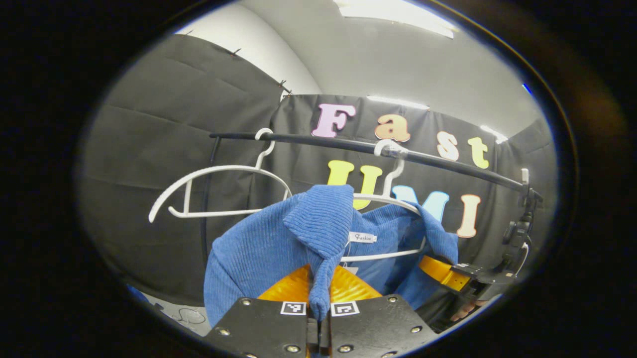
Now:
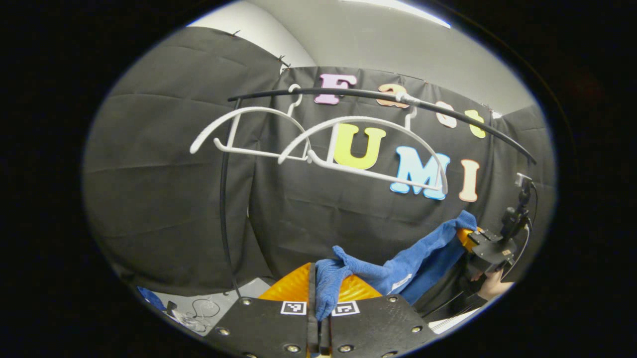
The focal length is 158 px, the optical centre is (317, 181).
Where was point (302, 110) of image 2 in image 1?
[298, 146]
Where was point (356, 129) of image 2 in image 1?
[352, 167]
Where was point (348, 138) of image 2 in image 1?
[342, 177]
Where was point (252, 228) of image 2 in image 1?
hidden
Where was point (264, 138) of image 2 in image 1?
hidden
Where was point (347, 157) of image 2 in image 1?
hidden
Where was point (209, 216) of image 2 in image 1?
[198, 242]
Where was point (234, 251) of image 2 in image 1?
hidden
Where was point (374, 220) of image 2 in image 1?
hidden
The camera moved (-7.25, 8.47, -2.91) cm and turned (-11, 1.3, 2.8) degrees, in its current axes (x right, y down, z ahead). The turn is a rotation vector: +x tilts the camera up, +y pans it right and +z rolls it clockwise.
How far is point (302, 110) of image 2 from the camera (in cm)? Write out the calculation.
Match in image 1: (298, 146)
Lens distortion: too large to triangulate
Depth by eye ≈ 110.2 cm
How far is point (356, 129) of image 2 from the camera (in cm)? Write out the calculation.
Match in image 1: (352, 167)
Lens distortion: too large to triangulate
Depth by eye ≈ 97.8 cm
